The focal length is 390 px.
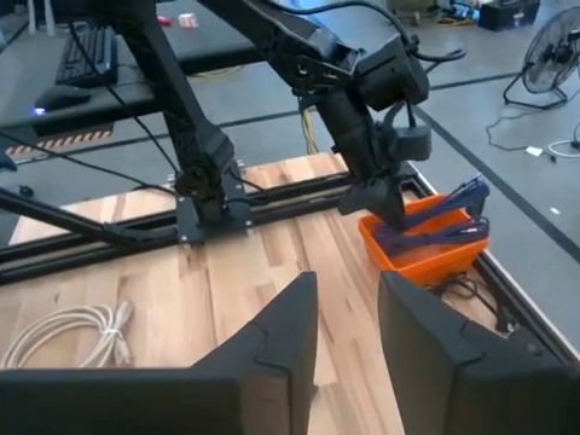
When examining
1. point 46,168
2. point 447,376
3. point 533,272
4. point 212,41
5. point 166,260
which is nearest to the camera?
point 447,376

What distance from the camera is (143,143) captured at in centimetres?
266.4

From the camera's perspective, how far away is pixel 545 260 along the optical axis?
1628 millimetres

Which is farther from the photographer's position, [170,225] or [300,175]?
[300,175]

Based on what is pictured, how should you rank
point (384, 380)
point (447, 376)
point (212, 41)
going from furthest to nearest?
1. point (212, 41)
2. point (384, 380)
3. point (447, 376)

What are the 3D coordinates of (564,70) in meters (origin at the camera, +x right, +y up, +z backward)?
(1.933, 1.033, -2.629)

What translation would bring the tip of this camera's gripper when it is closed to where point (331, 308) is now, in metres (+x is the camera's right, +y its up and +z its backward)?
(0.041, -0.108, -0.435)

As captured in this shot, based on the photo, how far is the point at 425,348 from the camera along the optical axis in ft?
0.24

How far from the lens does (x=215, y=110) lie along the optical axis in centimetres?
298.1

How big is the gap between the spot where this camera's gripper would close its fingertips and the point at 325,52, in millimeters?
387

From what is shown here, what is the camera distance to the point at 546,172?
6.861 feet

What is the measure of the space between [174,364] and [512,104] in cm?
297.4

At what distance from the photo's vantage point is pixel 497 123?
2.53 m

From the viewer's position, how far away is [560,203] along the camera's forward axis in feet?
6.20

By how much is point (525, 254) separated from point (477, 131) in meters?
1.09

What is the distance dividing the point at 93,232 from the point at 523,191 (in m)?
2.06

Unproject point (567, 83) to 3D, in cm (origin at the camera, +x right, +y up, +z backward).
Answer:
(211.1, 101.7, -284.4)

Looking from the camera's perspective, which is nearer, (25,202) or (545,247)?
(25,202)

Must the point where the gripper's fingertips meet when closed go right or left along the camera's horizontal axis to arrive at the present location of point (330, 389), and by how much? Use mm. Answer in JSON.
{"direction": "right", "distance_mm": 31}

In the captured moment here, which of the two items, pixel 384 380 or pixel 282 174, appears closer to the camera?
pixel 384 380

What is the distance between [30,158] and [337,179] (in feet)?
8.41

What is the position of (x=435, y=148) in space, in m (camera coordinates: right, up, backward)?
(0.900, 0.428, -2.371)

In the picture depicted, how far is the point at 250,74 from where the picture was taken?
11.336 ft

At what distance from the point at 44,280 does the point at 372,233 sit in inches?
20.32

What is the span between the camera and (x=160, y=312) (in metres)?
0.57

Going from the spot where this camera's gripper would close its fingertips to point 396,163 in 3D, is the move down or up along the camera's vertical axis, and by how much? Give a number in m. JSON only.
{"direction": "up", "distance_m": 0.087}

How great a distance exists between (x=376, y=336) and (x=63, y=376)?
1.661ft
